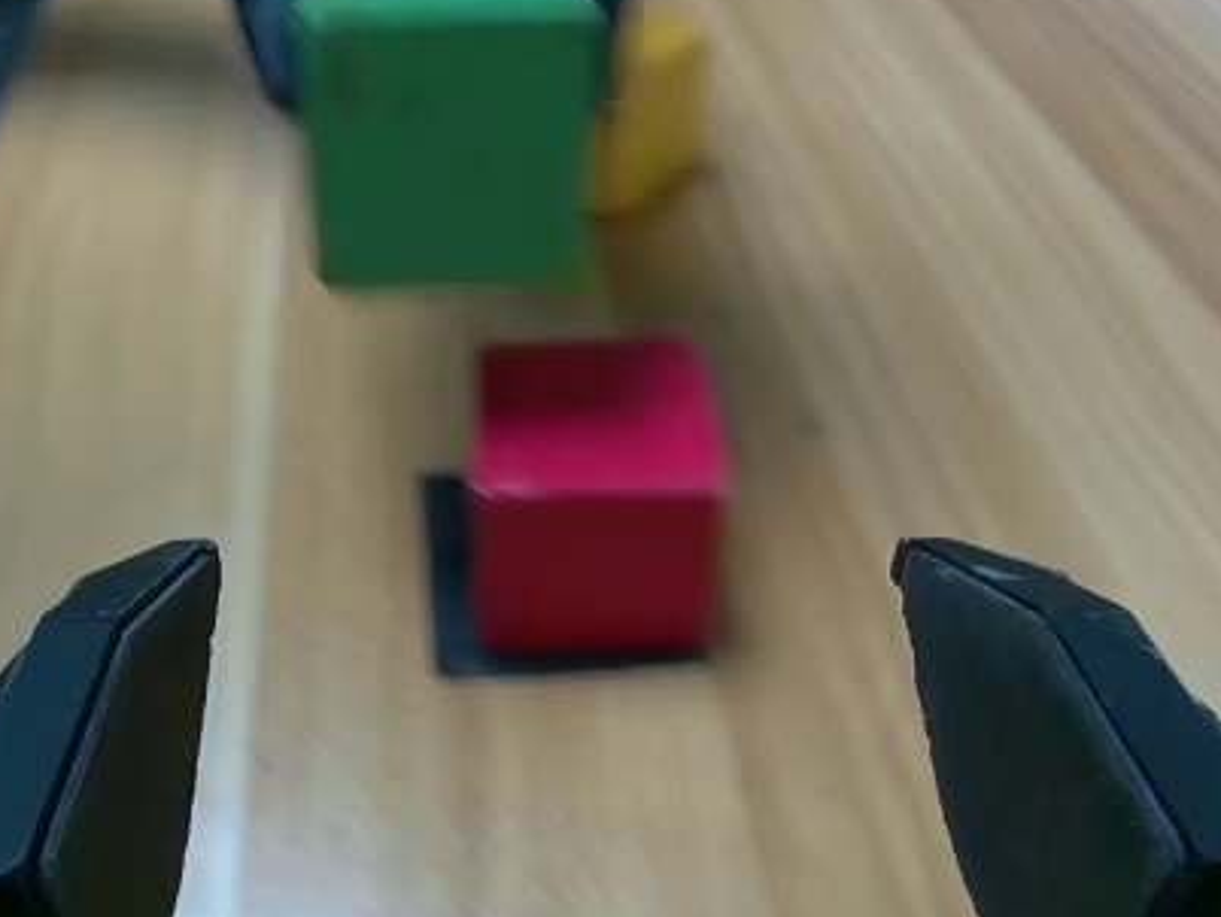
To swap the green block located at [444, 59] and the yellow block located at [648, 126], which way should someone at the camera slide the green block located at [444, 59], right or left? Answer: right
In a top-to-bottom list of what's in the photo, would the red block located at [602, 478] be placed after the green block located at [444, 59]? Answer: yes
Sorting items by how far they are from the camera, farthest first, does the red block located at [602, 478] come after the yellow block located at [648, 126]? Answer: yes
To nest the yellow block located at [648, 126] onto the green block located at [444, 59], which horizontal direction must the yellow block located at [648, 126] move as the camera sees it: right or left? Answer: left
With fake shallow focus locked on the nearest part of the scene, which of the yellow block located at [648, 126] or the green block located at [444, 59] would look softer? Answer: the yellow block
